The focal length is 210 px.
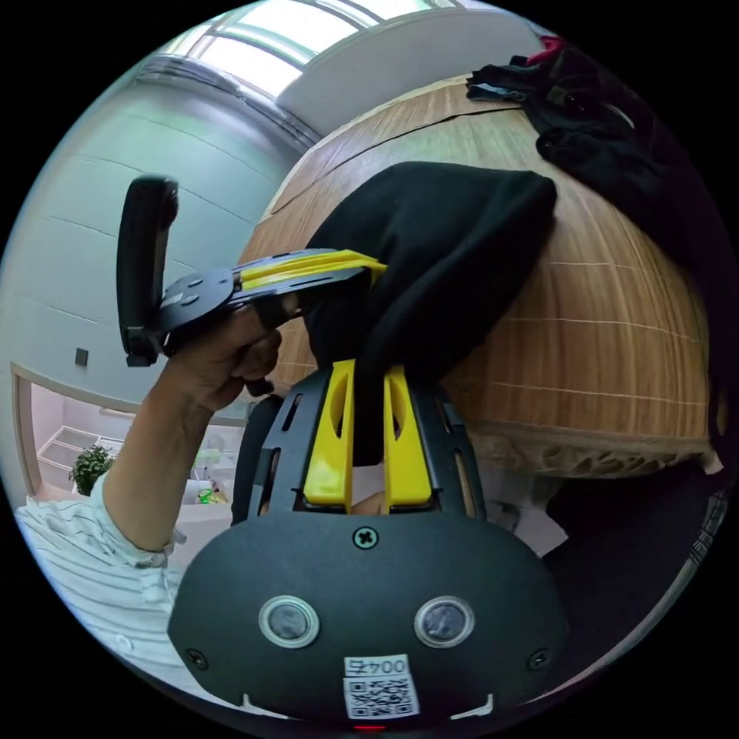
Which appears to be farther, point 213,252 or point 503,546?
point 213,252

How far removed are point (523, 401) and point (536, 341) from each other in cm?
7.1

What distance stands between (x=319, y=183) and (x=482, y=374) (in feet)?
3.354

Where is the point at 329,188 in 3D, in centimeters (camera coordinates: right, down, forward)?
(-15.6, -69.8, 63.0)

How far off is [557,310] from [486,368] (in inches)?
4.58

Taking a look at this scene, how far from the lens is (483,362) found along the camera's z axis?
23.6cm

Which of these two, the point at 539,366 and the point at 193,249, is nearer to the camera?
the point at 539,366

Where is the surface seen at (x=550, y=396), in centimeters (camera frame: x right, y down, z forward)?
(19.4, 2.4, 18.3)

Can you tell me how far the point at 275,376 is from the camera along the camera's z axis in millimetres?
488

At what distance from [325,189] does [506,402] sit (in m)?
0.925

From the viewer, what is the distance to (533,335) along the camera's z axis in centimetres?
20.6

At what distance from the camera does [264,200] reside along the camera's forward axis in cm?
163.8

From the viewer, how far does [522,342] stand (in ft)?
0.698

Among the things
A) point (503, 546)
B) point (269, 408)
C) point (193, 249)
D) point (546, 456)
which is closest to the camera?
point (503, 546)

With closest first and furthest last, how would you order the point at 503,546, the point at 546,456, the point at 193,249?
the point at 503,546, the point at 546,456, the point at 193,249

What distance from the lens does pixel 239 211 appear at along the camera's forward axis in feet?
4.868

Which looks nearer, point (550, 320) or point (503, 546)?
point (503, 546)

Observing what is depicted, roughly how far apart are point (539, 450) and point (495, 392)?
90 millimetres

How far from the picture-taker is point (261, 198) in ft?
5.280

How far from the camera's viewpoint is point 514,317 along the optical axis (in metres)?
0.223

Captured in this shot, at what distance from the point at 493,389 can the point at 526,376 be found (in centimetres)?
4.3

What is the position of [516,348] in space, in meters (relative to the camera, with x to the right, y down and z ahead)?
(0.169, -0.030, 0.216)

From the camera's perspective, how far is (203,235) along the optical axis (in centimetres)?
130.6
